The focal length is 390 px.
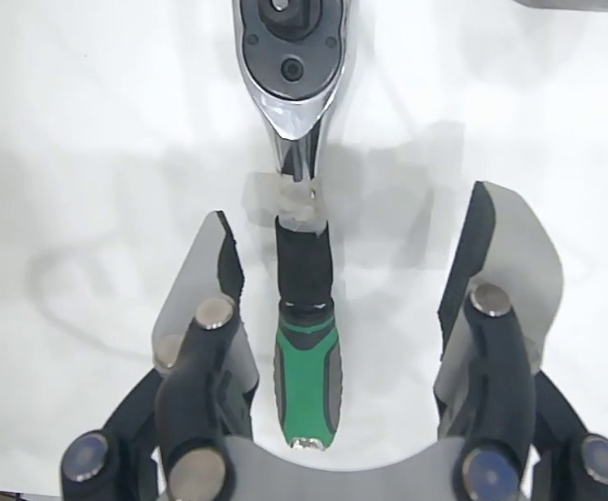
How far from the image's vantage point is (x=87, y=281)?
182mm

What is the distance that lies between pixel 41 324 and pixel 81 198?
0.253 feet

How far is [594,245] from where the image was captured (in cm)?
14.6

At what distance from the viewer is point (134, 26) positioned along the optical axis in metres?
0.117

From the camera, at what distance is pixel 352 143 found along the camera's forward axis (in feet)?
0.433

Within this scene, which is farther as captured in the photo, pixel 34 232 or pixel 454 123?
pixel 34 232

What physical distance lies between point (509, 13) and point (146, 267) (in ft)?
0.540

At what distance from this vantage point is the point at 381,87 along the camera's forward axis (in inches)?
4.69

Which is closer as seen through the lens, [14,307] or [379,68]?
[379,68]

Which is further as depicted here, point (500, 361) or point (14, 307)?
point (14, 307)

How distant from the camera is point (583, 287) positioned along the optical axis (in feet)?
0.521

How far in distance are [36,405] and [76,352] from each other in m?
0.056

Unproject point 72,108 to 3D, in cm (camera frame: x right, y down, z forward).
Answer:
(-7.8, -4.7, 13.5)

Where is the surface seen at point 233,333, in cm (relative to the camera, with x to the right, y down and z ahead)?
(-1.4, 1.6, 8.1)

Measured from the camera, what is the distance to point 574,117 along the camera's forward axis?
11.7 cm

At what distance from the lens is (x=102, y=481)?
71 mm

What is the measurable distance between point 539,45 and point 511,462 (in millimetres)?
113
